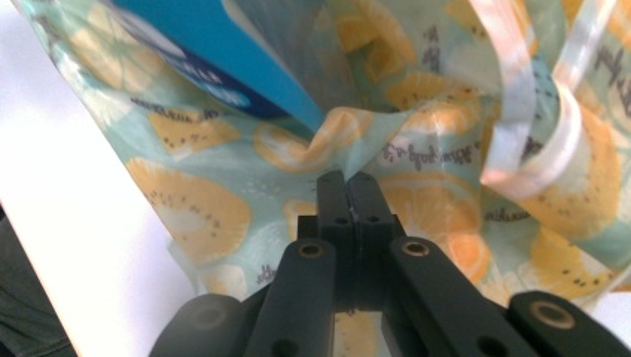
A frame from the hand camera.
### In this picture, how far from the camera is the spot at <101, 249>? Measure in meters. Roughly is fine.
0.22 m

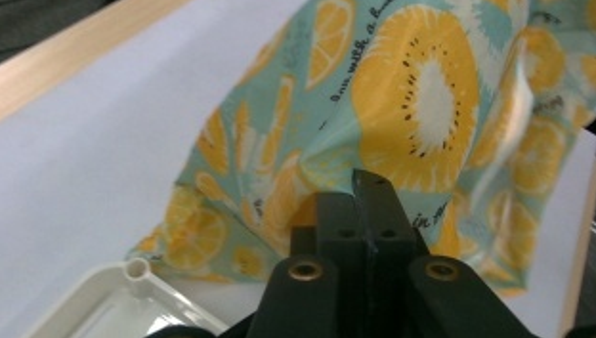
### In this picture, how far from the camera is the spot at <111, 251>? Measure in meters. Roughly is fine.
0.32 m

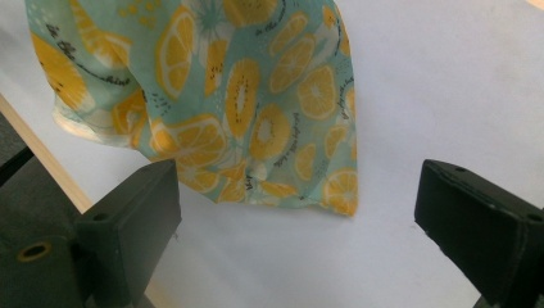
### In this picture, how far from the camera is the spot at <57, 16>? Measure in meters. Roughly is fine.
0.10 m

